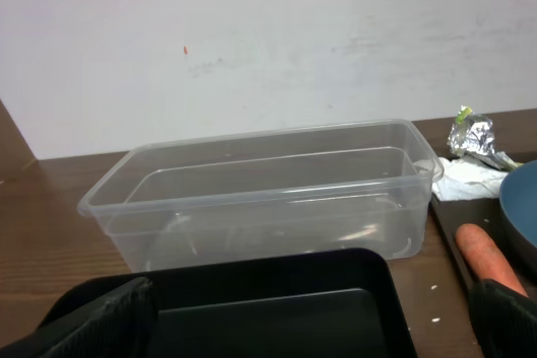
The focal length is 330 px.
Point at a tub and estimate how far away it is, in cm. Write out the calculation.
Position in the image: (263, 195)
Opposite edges: (78, 204), (431, 187)
Span in pixels = √((431 - 78)² + (204 - 187)²) = 353 px
True span ≈ 30.0 cm
Distance from the camera = focal length × true span / span in pixels = 330 × 30.0 / 353 = 28.0 cm
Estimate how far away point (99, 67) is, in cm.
55.2
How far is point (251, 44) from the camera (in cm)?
54.0
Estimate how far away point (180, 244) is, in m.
0.30
